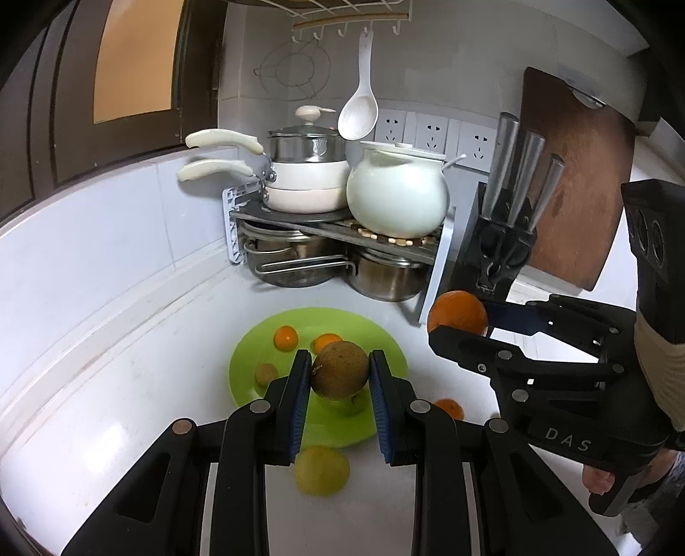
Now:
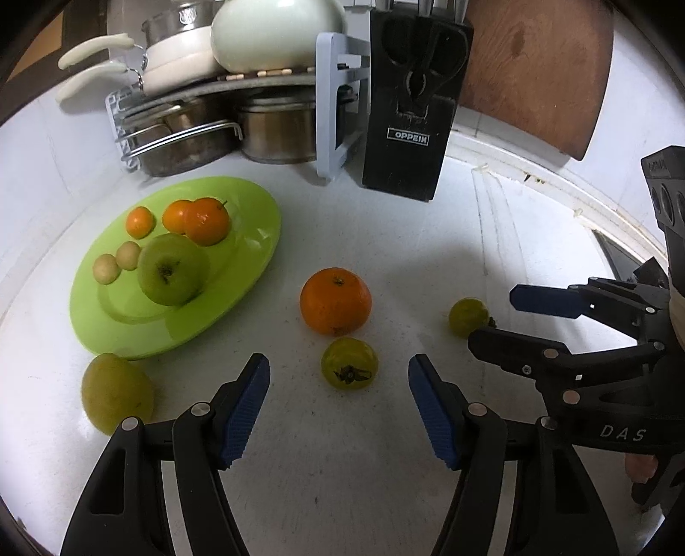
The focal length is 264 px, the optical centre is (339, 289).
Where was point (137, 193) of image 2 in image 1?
[252, 295]
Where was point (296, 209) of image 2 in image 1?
[405, 347]
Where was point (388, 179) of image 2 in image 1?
hidden
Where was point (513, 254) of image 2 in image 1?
hidden
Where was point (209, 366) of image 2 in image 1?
[374, 450]
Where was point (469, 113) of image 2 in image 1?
hidden
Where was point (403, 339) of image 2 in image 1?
hidden
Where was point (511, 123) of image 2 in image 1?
[544, 270]
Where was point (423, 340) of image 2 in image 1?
hidden
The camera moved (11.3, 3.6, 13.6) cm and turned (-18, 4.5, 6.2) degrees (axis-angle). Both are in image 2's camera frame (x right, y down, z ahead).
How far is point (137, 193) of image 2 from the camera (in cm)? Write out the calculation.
Match in image 1: (252, 295)
Lens distortion: too large to triangulate
Depth ~ 29.2 cm
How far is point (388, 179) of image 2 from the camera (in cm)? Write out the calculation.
Match in image 1: hidden, so can't triangulate
Depth ~ 26.4 cm
